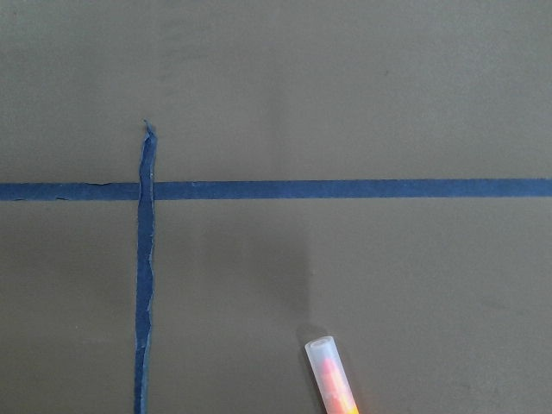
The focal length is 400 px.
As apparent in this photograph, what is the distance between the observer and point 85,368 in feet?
0.716

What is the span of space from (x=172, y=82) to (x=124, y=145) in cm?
4.5

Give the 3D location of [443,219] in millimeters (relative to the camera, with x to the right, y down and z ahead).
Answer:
(92, 6, 221)

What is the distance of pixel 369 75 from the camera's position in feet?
0.748

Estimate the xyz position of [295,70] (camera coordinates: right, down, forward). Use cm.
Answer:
(1.1, -7.9, 22.9)

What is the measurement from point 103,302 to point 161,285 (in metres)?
0.033

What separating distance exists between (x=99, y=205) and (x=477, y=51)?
0.231 metres

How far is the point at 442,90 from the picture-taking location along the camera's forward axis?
0.227 m

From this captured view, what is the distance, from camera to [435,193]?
22.2 centimetres

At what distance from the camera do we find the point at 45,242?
0.224 meters

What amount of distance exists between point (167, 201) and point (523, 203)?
19.8 centimetres

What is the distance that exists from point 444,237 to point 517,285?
0.153 ft

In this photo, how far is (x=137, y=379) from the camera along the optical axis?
217 mm

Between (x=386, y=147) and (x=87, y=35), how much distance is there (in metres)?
0.184

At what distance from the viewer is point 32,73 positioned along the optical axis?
0.232m

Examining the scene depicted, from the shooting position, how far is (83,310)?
22.1 cm

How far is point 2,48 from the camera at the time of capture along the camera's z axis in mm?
233

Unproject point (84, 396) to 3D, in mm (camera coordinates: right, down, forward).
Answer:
(-104, 102, 217)
